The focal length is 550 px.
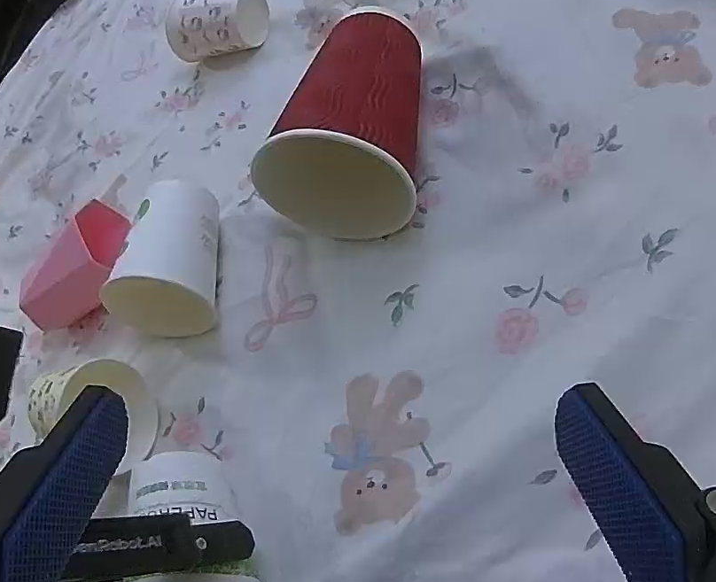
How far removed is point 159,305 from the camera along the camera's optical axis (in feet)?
0.988

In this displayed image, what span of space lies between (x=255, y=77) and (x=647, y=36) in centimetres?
29.6

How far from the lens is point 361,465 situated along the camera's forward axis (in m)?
0.249

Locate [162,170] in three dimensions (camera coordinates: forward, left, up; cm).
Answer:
(41.1, 15.7, 9.5)

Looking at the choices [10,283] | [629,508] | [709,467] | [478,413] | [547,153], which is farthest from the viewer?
[10,283]

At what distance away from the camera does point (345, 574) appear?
0.737ft

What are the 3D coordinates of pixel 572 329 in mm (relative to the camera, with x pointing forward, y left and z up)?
(228, -95, -19)

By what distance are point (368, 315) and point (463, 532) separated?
0.121 metres

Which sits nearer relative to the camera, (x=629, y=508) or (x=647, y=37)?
(x=629, y=508)

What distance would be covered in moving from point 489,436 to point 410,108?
0.171 meters

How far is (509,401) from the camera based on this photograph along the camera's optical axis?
0.753 feet

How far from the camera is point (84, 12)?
636 mm

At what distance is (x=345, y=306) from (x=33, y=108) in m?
0.519

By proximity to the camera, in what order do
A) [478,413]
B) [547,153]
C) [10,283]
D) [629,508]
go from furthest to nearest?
[10,283] > [547,153] > [478,413] > [629,508]

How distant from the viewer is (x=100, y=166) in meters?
0.453

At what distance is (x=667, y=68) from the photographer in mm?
239

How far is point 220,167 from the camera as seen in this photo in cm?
37.9

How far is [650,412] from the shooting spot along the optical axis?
0.196 metres

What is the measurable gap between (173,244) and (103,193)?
0.627 ft

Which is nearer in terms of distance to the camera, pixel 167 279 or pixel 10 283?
pixel 167 279

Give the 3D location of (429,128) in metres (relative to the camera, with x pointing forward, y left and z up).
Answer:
(0.308, -0.042, 0.095)

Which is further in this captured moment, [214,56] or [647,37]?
[214,56]

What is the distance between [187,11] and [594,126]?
13.27 inches
